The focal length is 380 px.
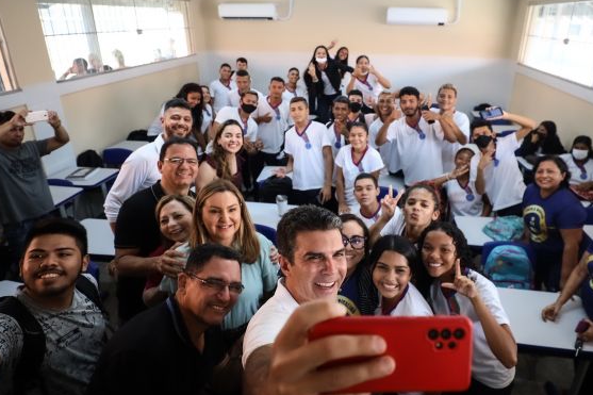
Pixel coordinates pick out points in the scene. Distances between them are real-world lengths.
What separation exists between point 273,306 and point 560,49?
762 cm

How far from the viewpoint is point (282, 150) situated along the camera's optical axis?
594 cm

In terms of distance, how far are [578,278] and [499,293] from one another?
504mm

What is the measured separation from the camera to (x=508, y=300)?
8.41 ft

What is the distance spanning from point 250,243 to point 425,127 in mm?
3035

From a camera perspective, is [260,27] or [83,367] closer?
[83,367]

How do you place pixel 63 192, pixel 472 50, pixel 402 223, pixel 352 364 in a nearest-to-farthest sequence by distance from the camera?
pixel 352 364 < pixel 402 223 < pixel 63 192 < pixel 472 50

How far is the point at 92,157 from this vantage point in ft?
18.6

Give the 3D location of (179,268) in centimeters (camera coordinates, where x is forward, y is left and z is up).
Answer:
(203, 58, -35)

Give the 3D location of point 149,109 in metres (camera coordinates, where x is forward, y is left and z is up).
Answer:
(7.46, 2.77, 1.71)

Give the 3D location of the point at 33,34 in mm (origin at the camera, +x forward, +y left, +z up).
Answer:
(4934, 3236, 2039)

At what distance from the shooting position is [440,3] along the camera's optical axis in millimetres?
8166

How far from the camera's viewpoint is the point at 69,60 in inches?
224

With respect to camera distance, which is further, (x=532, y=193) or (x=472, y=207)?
(x=472, y=207)

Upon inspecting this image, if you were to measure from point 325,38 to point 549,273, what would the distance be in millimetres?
7596

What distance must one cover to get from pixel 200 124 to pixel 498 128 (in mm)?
5310

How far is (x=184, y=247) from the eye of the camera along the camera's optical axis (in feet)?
7.09

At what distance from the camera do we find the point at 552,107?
621cm

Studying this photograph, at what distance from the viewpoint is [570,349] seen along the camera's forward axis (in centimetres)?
218

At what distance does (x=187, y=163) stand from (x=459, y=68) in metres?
8.21

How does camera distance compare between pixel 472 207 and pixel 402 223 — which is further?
pixel 472 207

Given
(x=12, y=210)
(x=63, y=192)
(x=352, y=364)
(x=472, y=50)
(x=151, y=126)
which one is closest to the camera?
(x=352, y=364)

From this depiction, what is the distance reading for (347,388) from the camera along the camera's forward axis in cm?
67
